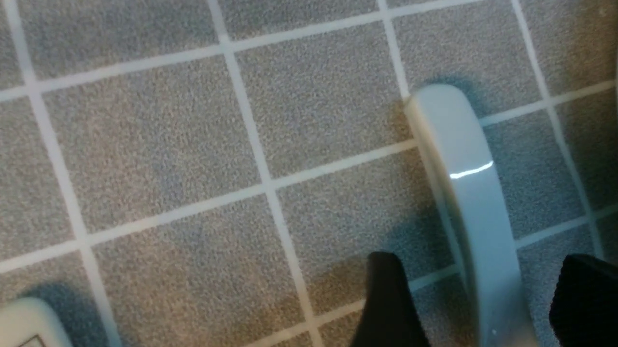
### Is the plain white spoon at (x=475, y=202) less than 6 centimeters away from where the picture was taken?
No

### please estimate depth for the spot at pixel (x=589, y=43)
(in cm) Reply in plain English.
From where the picture was taken, the spot at pixel (x=589, y=43) is about 14.2 centimeters away.

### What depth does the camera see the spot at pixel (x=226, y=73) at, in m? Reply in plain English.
From the viewpoint of this photo, the spot at pixel (x=226, y=73) is 0.112 meters away.

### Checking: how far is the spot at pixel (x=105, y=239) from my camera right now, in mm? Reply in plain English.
The z-distance from the camera to the spot at pixel (x=105, y=239) is 102 millimeters.

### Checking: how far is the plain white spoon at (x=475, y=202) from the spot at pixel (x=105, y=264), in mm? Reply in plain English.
A straight line from the plain white spoon at (x=475, y=202) to the spot at pixel (x=105, y=264) would be 92 millimeters long.

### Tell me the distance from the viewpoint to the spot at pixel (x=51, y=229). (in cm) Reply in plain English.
The depth of the spot at pixel (x=51, y=229) is 9.9 centimeters.

